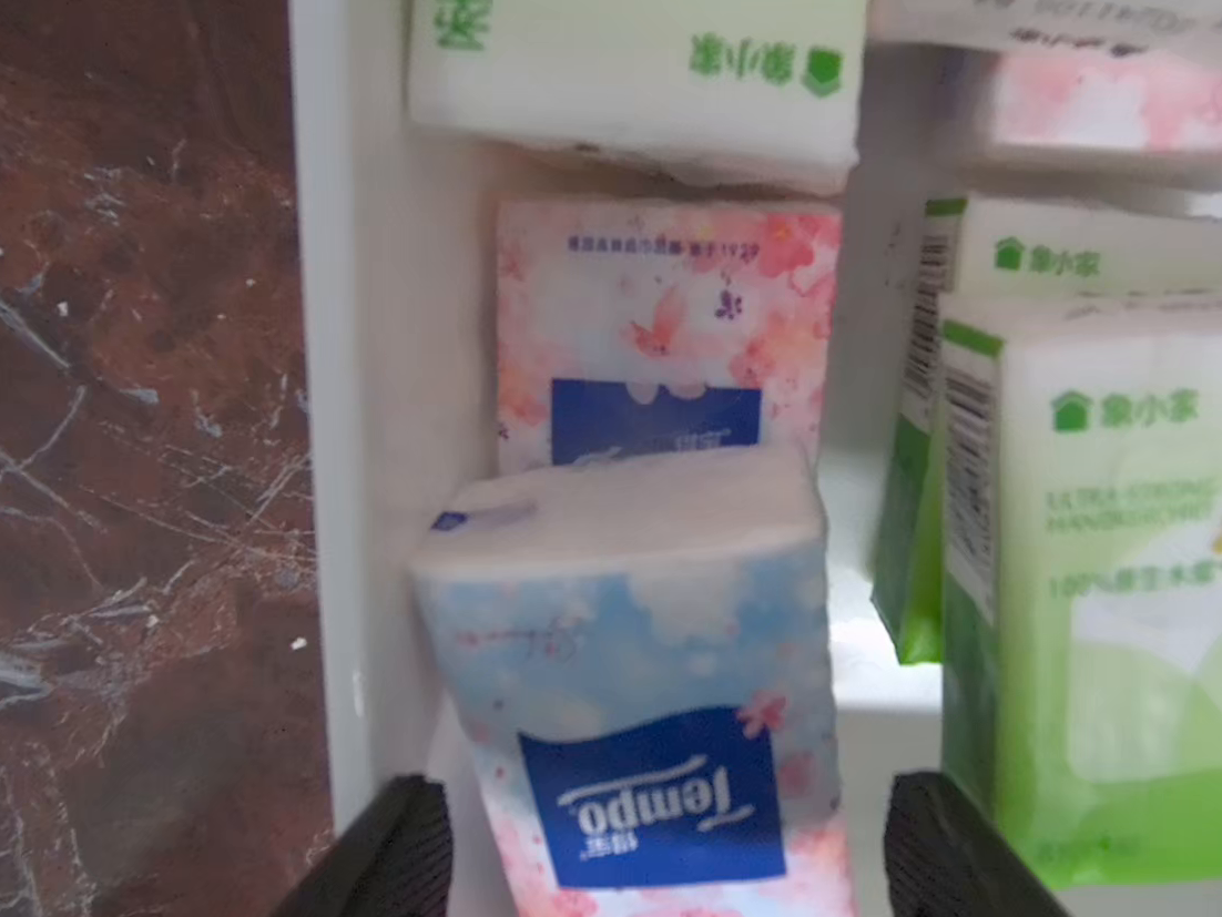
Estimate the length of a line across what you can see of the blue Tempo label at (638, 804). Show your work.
Physical span ≈ 3.2 cm
Edge pixels: (540, 817), (775, 788)
Span in the image = sqrt((775 - 540)^2 + (817 - 788)^2) = 237 px
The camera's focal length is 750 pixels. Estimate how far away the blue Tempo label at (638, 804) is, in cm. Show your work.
Depth = focal length * physical span / span in the image = 750 * 3.2 / 237 = 10.1 cm
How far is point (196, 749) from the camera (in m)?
0.16
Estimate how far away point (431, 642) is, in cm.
9.9
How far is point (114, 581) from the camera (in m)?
0.15
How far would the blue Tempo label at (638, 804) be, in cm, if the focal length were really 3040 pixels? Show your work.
Depth = focal length * physical span / span in the image = 3040 * 3.2 / 237 = 41.0 cm
